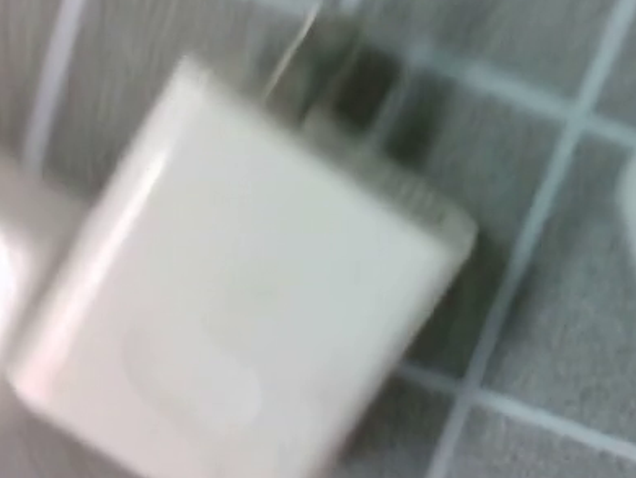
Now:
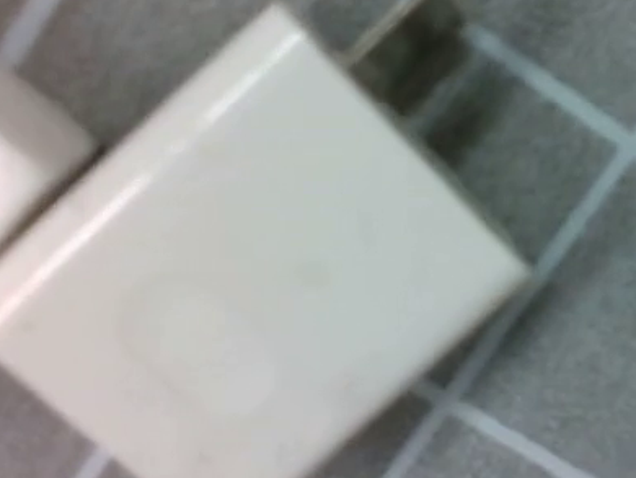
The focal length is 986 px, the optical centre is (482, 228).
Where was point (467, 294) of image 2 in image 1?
[407, 285]
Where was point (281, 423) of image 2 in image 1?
[273, 429]
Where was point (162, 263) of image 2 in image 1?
[140, 307]
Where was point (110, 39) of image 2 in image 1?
[99, 128]
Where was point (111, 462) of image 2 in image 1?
out of view
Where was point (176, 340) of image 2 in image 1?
[168, 371]
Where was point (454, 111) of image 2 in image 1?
[404, 123]
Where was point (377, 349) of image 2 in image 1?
[340, 349]
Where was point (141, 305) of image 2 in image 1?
[132, 347]
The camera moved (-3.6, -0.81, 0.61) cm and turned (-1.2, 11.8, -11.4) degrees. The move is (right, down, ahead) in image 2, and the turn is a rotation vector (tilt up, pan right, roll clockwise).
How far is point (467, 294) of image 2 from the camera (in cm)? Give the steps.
Match in image 1: (407, 285)
Lens distortion: small
Corrected for the turn = (407, 285) rotated by (1.2, -11.8, 11.4) degrees = (190, 229)
Parallax in x = 190 − 467 = -277 px
Pixels from centre = 190 − 482 = -292 px
Depth = (focal length × move right − pixels from centre × move ahead) ÷ parallax = (986 × (-3.6) − (-292) × 0.61) ÷ (-277) = (-3549.6 − (-178.12)) ÷ (-277) = -3371.48 ÷ (-277) = 12.2 cm
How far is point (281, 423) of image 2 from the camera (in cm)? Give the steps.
Match in image 1: (273, 429)
Lens distortion: small
Corrected for the turn = (273, 429) rotated by (1.2, -11.8, 11.4) degrees = (13, 352)
Parallax in x = 13 − 281 = -268 px
Pixels from centre = 13 − 482 = -469 px
Depth = (focal length × move right − pixels from centre × move ahead) ÷ parallax = (986 × (-3.6) − (-469) × 0.61) ÷ (-268) = (-3549.6 − (-286.09)) ÷ (-268) = -3263.51 ÷ (-268) = 12.2 cm
